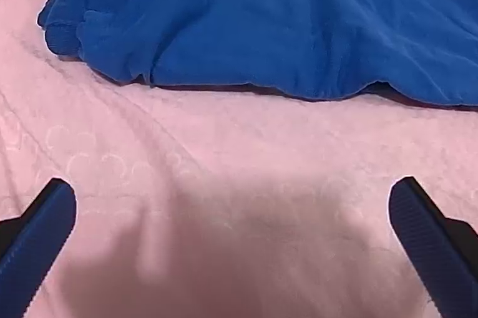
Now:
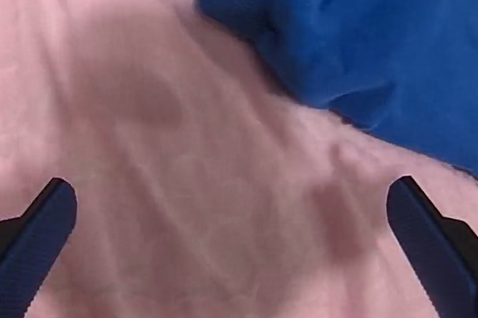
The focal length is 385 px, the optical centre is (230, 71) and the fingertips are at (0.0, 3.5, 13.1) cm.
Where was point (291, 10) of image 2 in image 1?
[84, 29]
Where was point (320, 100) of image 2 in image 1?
[130, 79]
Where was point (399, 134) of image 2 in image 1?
[197, 83]
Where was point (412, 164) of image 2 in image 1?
[212, 100]
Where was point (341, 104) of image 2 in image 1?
[144, 77]
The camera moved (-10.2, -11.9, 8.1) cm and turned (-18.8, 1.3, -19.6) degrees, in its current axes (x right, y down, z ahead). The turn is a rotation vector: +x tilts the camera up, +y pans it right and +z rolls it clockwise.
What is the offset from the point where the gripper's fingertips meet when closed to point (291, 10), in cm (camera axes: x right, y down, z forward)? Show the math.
Same point in image 1: (84, 29)
Lens distortion: too large to triangulate
Depth ≈ 14.8 cm
Right of the camera = (x - centre x) · depth / focal length = (291 - 230) · 14.8 / 385 = 2.3 cm
Down from the camera = (y - centre y) · depth / focal length = (10 - 71) · 14.8 / 385 = -2.3 cm
From the fingertips = (right, down, depth) - fingertips = (2.3, -2.3, 14.8) - (0.0, 3.5, 13.1) = (2.3, -5.8, 1.7) cm
Between the fingers? no
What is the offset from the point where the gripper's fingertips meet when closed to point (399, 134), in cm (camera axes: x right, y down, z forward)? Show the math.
Same point in image 1: (197, 83)
Lens distortion: too large to triangulate
Depth ≈ 16.5 cm
Right of the camera ≈ 7.9 cm
Down from the camera ≈ 3.0 cm
From the fingertips = (right, down, depth) - fingertips = (7.9, 3.0, 16.5) - (0.0, 3.5, 13.1) = (7.9, -0.5, 3.4) cm
Between the fingers? no
